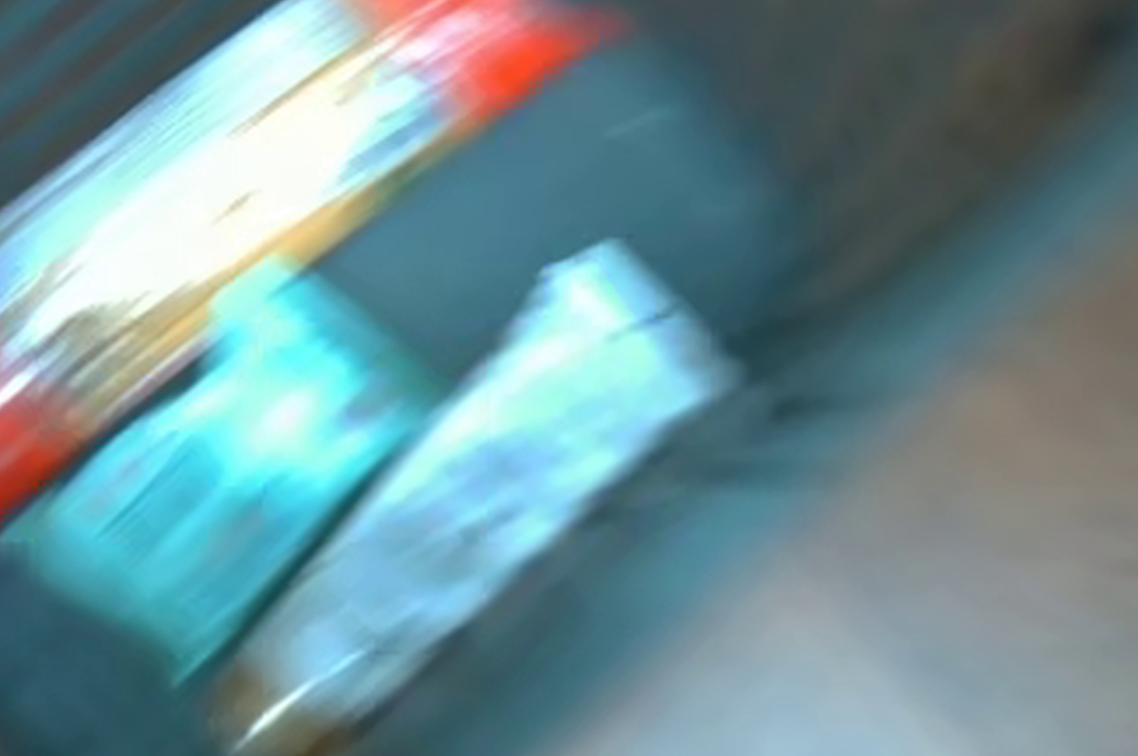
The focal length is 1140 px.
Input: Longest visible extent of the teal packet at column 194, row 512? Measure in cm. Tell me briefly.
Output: About 14.3 cm.
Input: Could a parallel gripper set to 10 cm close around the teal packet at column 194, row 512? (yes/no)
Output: yes
